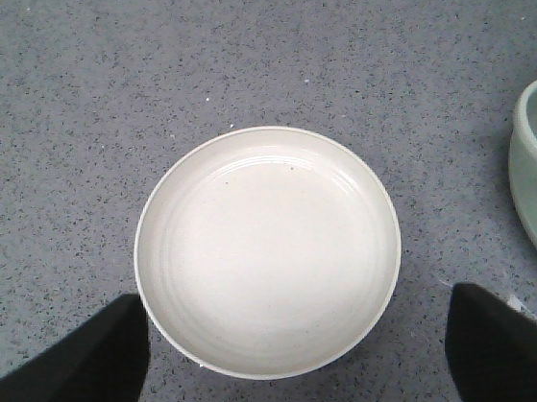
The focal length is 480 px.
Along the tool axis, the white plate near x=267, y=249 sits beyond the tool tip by 0.228 m.
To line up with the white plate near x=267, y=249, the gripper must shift left.
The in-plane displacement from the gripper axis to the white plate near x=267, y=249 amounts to 0.017 m to the left and 0.098 m down.
